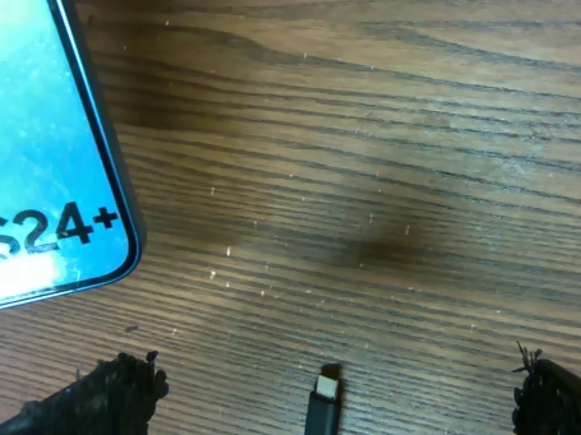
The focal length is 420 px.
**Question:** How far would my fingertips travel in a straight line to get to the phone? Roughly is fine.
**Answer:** 69 millimetres

